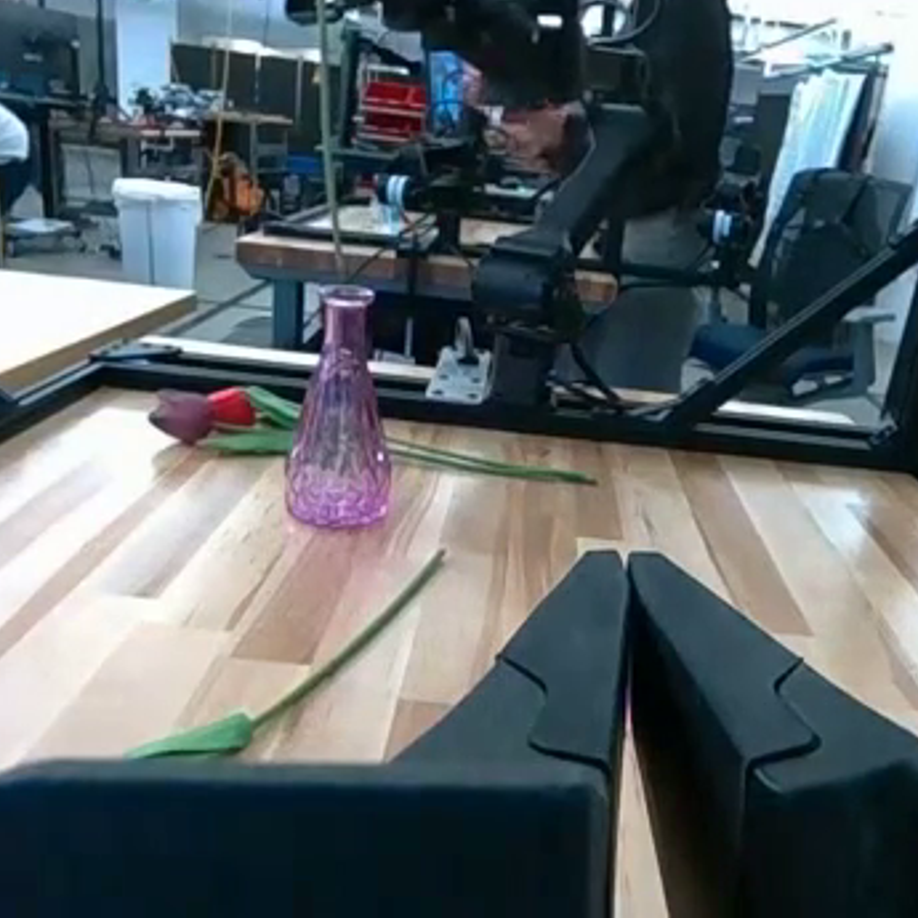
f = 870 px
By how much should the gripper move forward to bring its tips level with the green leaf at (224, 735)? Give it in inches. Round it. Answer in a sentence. The green leaf at (224, 735) lies ahead of the gripper tips, along the gripper axis, by 8 in.
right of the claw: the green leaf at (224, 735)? No
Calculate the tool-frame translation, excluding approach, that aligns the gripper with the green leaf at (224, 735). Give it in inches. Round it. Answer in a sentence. The sideways and vertical offset from the gripper's axis to the green leaf at (224, 735) is 6 in to the left and 7 in down.
